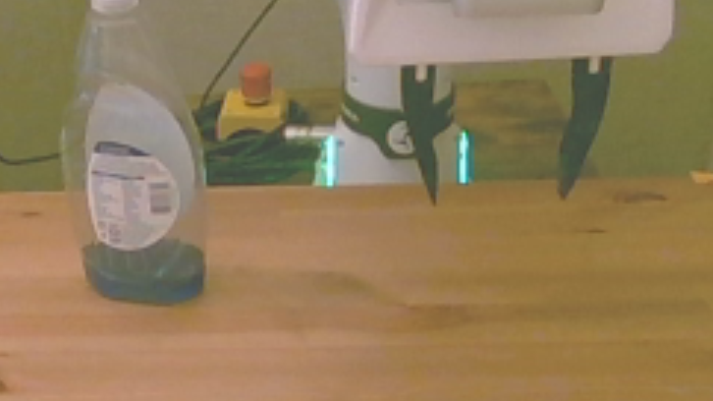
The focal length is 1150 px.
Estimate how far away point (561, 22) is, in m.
0.699
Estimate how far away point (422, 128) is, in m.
0.740
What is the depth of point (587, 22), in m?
0.699
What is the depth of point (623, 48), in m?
0.707
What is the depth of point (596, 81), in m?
0.723
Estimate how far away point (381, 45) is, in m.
0.708
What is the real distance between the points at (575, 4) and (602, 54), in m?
0.041
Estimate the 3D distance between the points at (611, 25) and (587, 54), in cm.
2.2
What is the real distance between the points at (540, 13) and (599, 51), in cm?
4.6
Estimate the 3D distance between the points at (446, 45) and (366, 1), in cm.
5.8
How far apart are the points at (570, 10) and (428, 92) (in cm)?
9.7
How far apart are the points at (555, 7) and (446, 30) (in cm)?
6.6
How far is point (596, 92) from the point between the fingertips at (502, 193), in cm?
9.0
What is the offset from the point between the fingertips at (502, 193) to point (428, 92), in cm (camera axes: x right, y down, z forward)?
-5.7, -6.1, -4.3
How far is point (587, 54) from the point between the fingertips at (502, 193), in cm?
10.9
